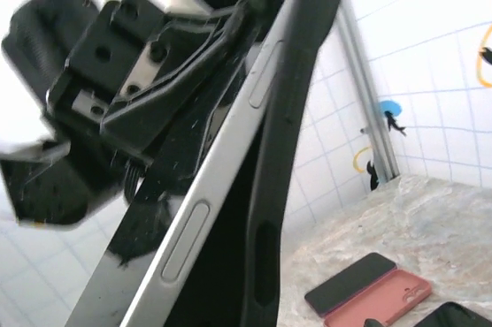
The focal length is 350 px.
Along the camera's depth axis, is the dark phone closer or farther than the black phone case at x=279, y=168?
Farther.
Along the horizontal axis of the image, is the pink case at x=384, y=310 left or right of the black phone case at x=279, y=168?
Right.
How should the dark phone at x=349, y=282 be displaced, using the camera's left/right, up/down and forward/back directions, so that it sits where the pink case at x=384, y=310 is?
Right by 31 mm / down by 23 mm / back by 79 mm.
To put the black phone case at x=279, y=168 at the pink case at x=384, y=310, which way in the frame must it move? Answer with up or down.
Down.
